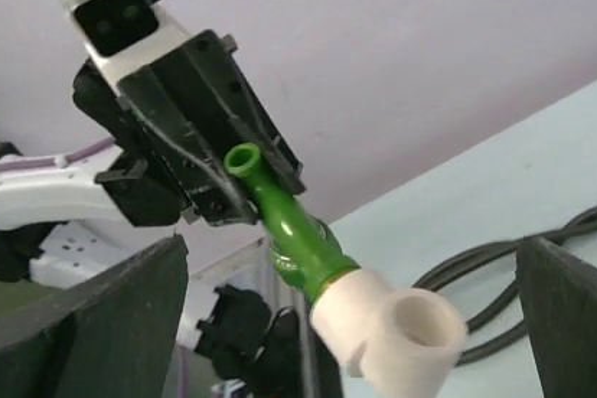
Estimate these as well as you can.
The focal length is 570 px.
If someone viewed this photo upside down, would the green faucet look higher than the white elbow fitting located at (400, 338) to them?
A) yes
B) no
B
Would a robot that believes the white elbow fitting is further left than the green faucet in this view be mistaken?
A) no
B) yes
B
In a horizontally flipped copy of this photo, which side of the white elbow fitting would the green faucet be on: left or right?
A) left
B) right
B
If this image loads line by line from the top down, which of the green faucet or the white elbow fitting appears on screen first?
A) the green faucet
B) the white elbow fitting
A
